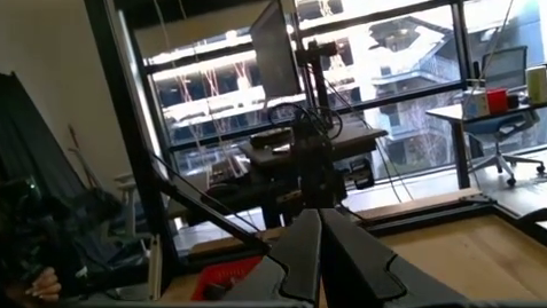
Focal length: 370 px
depth from camera for the spot at pixel (47, 108)
(in metres) 3.32
Compute the depth difference, the spot at pixel (412, 151) minus the spot at pixel (495, 219). (in metres) 2.91
What's the depth to the spot at pixel (142, 159)? (in metres) 0.79
How far is the spot at pixel (305, 228) from where the picture was taken? (in metres) 0.09
Please report the distance between the lens and the spot at pixel (544, 199). (in metres) 2.72
Where along the depth axis is the spot at pixel (409, 129), counting from the camera? (in metres) 3.64
